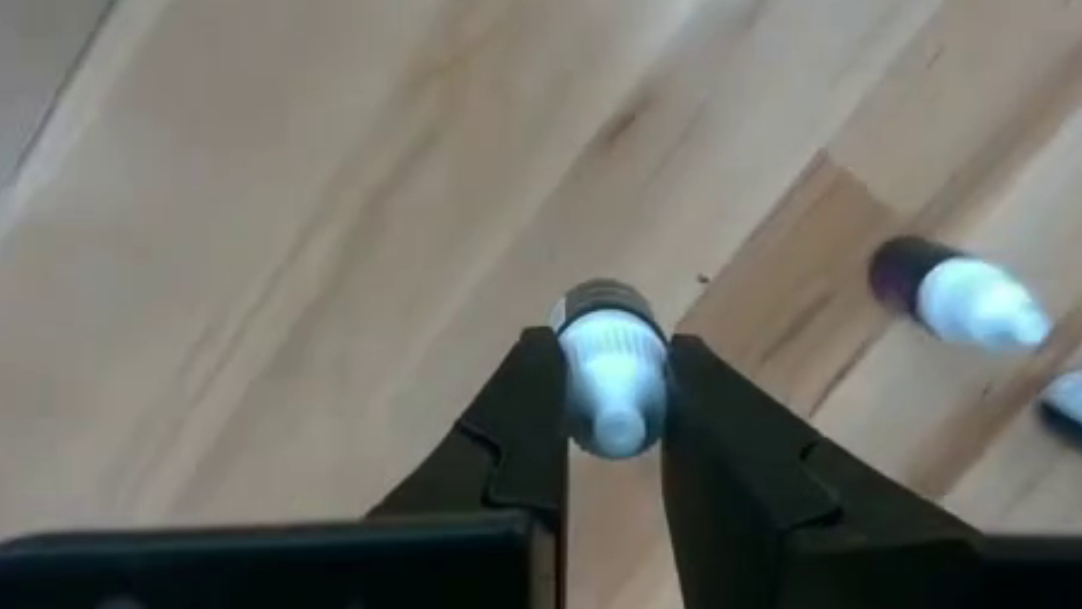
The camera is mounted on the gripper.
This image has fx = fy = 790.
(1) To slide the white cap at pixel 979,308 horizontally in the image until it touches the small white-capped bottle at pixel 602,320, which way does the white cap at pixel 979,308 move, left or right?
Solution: Left.
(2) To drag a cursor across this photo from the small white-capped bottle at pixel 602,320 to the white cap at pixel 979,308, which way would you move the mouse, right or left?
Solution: Right.
